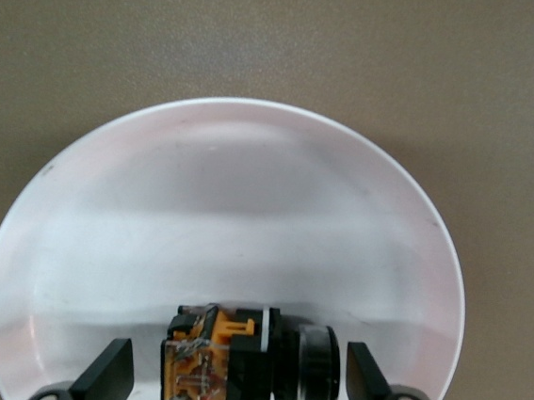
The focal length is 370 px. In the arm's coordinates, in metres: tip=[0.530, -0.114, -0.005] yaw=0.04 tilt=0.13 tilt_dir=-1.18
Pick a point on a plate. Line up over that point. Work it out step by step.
Plate: at (201, 201)
Going straight down, the gripper lands at: (242, 350)
Error right in the image ≈ -0.014 m
Error up in the image ≈ 0.070 m
Image right, in the arm's axes = (cos(yaw), sin(yaw)) = (cos(0.04), sin(0.04)) = (0.999, 0.040)
Image up, in the arm's axes = (-sin(yaw), cos(yaw)) = (-0.040, 0.999)
Move = error right × image right + error up × image up = -0.014 × (0.999, 0.040) + 0.070 × (-0.040, 0.999) = (-0.017, 0.069) m
Goal = tip + move = (0.530, -0.114) + (-0.017, 0.069) = (0.513, -0.045) m
Distance to move = √((-0.017)² + 0.069²) = 0.071 m
Lined up before the move (within 0.02 m)? 0.071 ≥ 0.02, so no
